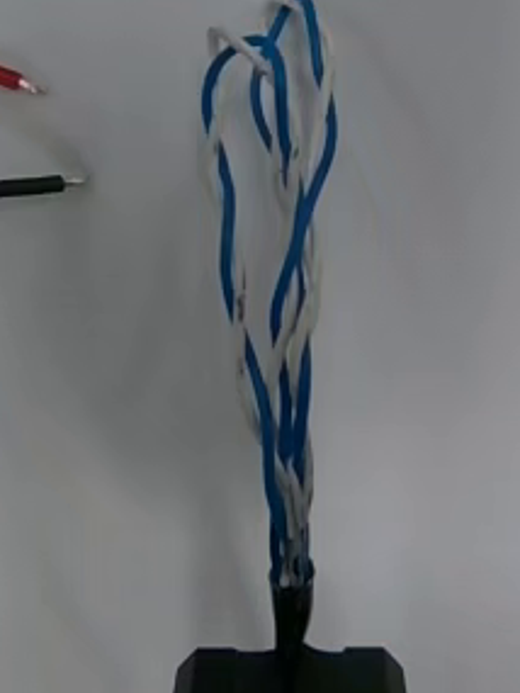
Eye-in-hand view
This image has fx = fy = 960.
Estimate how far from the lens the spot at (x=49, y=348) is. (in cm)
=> 12.0
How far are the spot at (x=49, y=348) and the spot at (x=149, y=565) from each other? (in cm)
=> 3.3
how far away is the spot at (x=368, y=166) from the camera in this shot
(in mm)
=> 110
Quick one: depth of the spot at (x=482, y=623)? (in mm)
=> 137
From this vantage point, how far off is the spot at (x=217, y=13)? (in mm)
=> 102
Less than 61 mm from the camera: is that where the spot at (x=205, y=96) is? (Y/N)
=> N
